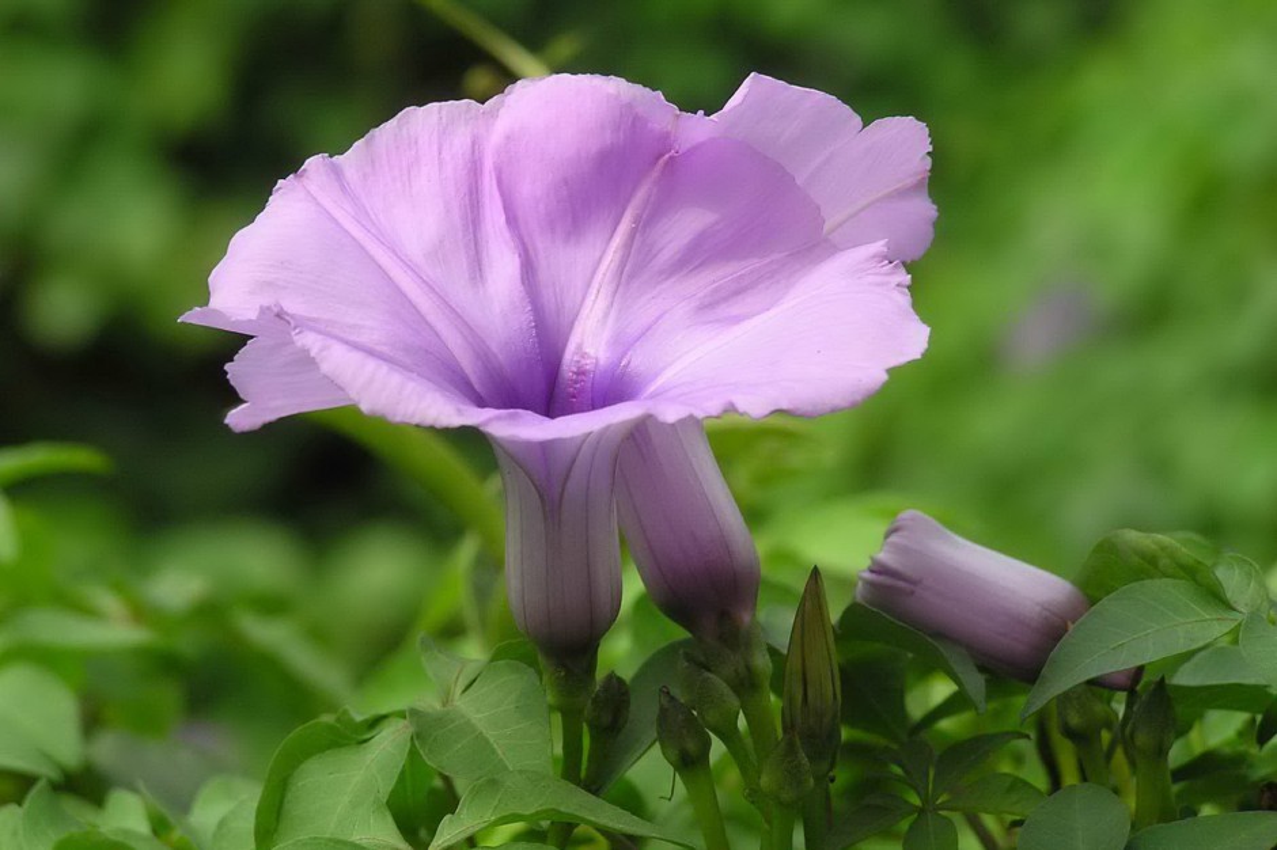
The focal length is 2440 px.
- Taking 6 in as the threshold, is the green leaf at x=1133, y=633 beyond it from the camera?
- yes
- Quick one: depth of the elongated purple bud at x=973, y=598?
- 25.7 cm
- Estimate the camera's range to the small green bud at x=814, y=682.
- 24.3 cm
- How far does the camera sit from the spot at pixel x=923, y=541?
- 25.7 cm
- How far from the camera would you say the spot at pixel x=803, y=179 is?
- 25.5 cm
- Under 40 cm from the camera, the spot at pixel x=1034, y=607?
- yes
